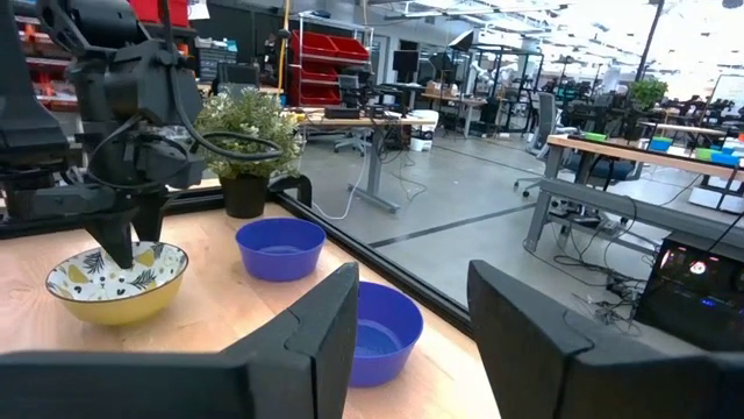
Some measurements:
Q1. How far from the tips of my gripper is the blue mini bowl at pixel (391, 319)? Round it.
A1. About 31 centimetres from the blue mini bowl at pixel (391, 319).

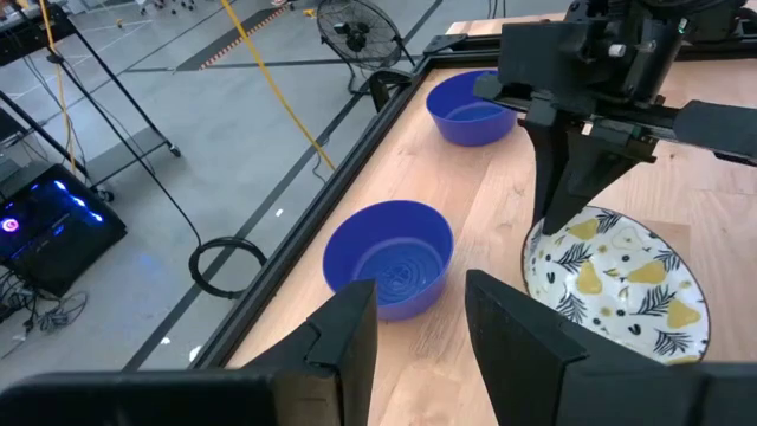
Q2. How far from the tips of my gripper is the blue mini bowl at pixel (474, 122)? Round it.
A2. About 38 centimetres from the blue mini bowl at pixel (474, 122).

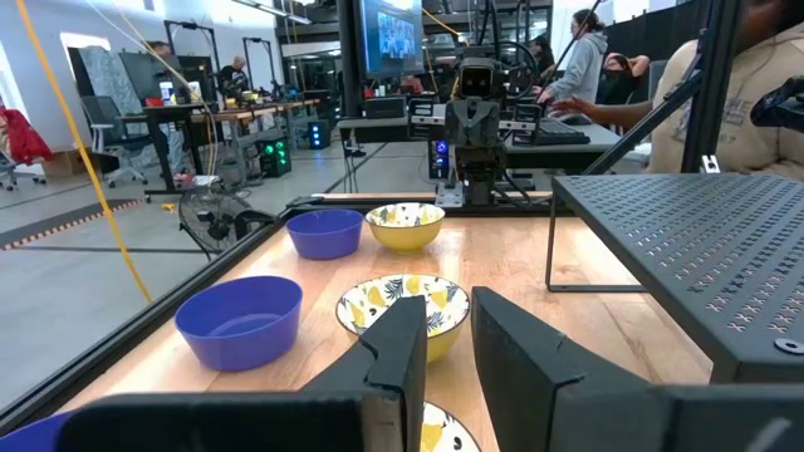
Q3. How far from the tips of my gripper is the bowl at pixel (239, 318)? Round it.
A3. About 40 centimetres from the bowl at pixel (239, 318).

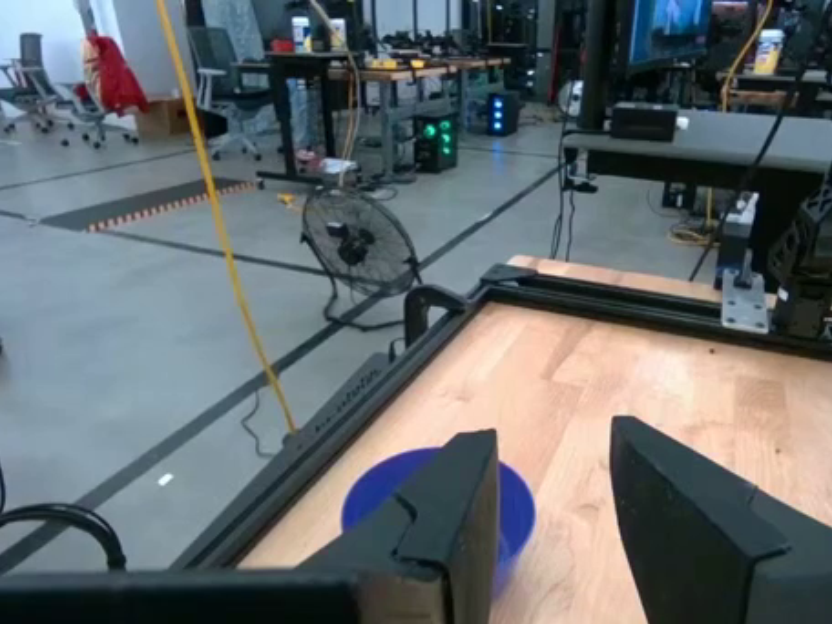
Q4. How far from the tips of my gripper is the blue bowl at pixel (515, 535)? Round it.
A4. About 29 centimetres from the blue bowl at pixel (515, 535).

